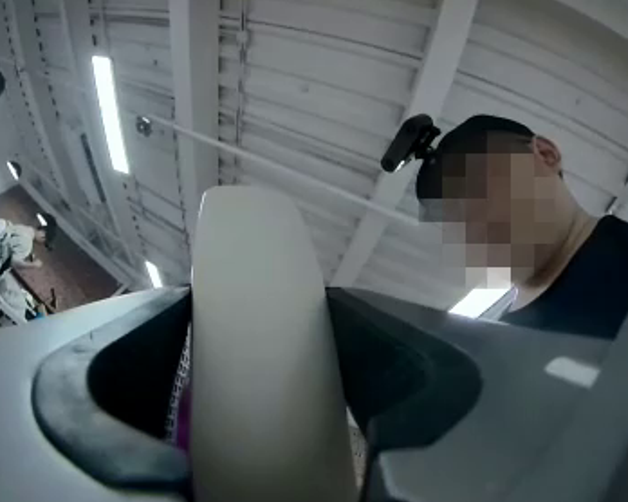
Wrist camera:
> Which is closest to the camera between the cream handset at (255, 320) and the surface at (17, 318)?
A: the surface at (17, 318)
B: the cream handset at (255, 320)
B
> Ranking the surface at (318, 199) and the surface at (338, 100) by distance from the camera, which comes out farther?
A: the surface at (338, 100)
B: the surface at (318, 199)
B
> Depth reading at the surface at (374, 300)?
A: 3 centimeters
B: 9 centimeters
C: 5 centimeters
B
